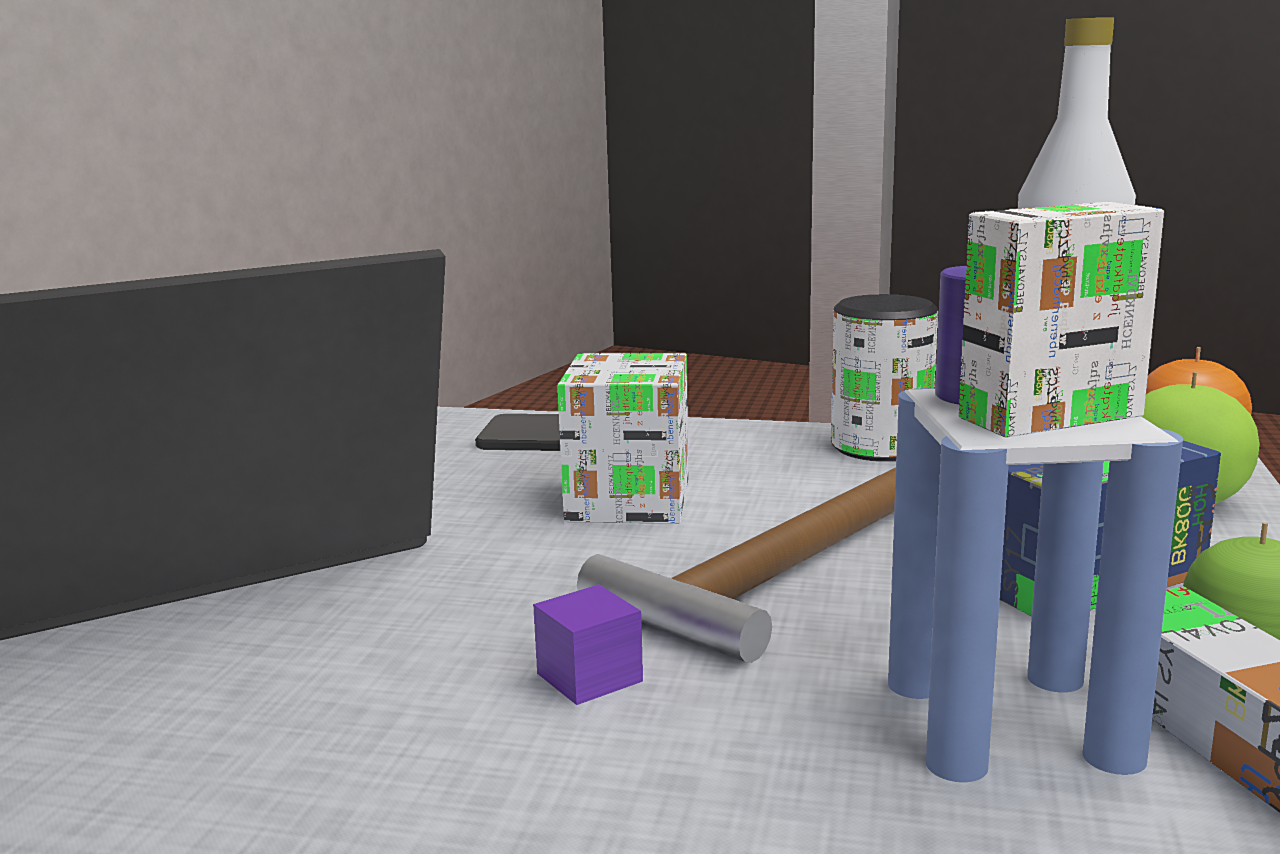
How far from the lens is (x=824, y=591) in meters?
0.67

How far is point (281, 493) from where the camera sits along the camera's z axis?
0.67 meters

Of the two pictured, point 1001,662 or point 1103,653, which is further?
point 1001,662

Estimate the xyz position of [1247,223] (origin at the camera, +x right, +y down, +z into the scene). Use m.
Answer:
(1.821, -0.610, 3.614)

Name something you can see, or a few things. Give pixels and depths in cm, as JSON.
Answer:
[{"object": "block", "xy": [588, 643], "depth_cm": 55.0}, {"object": "box", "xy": [624, 438], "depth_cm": 75.3}]

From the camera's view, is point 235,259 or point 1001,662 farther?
point 235,259

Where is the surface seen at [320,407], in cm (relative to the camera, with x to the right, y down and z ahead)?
(-17.2, -1.0, 64.9)

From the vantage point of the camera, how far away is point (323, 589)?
68.5cm

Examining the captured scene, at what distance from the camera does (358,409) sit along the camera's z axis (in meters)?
0.66

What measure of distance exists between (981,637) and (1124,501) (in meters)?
0.07

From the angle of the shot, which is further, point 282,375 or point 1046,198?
point 1046,198

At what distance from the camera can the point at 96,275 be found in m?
2.78

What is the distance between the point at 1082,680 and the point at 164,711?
1.396 ft

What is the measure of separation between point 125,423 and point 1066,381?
441 millimetres

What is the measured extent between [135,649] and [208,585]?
0.218 feet

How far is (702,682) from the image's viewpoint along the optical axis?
572 millimetres

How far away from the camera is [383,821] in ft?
1.55

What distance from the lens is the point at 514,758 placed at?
1.686 feet
